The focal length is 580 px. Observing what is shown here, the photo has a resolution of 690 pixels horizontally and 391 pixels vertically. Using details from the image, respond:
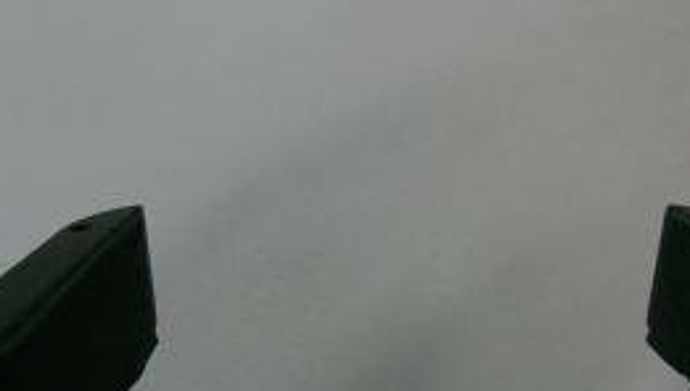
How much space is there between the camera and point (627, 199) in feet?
0.555

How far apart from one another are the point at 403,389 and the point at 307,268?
44 mm

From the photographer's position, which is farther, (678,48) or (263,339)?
(678,48)

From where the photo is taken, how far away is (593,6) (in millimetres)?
208

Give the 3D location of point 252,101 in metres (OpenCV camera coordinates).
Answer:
(-0.033, -0.033, 0.205)

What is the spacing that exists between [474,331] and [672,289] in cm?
7.3

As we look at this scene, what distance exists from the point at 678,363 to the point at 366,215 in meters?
0.102

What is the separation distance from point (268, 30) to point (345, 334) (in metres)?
0.123

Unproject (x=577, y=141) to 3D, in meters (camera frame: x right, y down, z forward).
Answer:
(0.074, -0.017, 0.181)

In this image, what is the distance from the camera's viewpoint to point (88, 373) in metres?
0.075

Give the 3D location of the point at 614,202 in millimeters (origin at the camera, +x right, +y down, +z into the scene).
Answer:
(81, 2, 169)

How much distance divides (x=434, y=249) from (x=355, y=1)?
0.109 metres

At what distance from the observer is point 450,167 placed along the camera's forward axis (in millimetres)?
182

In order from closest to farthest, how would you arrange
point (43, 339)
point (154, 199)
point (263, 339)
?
point (43, 339)
point (263, 339)
point (154, 199)

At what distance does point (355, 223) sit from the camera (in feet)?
0.578

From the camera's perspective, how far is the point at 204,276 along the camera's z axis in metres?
0.174

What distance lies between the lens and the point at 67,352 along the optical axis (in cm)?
7.1

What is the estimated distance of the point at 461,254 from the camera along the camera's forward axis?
0.549 feet

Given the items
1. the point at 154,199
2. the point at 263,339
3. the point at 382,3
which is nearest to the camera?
the point at 263,339

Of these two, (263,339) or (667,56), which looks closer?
(263,339)

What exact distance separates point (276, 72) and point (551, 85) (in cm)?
9.7

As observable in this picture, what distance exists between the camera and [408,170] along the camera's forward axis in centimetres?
18.3

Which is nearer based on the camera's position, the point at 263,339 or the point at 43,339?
the point at 43,339
